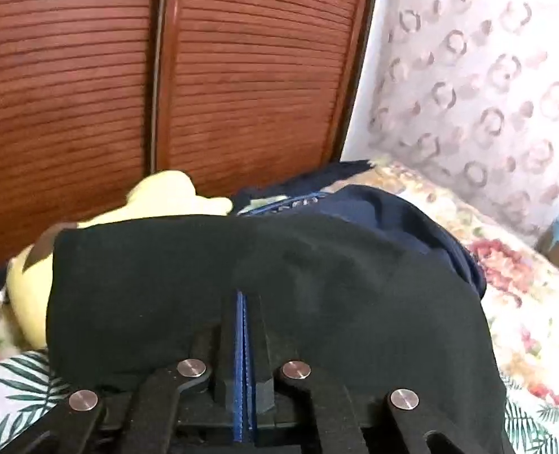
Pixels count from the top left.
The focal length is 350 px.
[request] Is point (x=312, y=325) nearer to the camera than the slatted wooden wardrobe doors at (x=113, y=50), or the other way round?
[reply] Point (x=312, y=325) is the nearer one.
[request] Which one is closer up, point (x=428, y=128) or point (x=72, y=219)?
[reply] Point (x=72, y=219), I think.
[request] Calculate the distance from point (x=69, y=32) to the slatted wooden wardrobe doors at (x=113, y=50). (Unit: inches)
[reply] Approximately 4.1 inches.
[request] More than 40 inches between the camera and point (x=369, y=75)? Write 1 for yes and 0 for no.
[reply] 1
